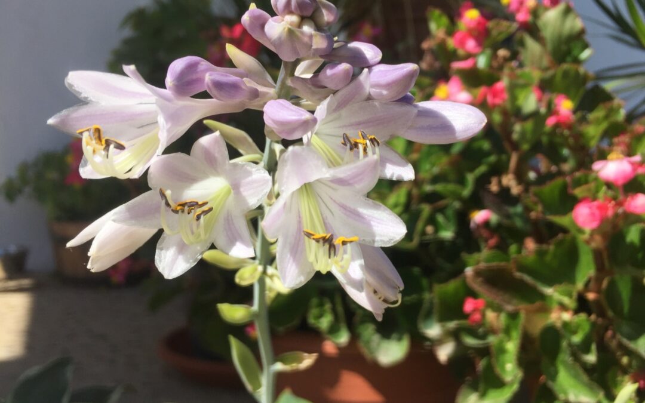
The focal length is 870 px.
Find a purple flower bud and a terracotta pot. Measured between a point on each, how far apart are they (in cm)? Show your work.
Purple flower bud: at (193, 74), depth ~ 33.1 cm
Terracotta pot: at (325, 372), depth ~ 63.2 cm
Offset in the image plane ~ 18.0 cm
Depth offset = 63.2 - 33.1 = 30.1 cm
Straight-line distance = sqrt(offset in the image plane**2 + depth offset**2) = sqrt(18.0**2 + 30.1**2) = 35.1 cm
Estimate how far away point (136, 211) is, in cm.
33.3
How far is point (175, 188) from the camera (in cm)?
33.4
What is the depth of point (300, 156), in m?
0.316
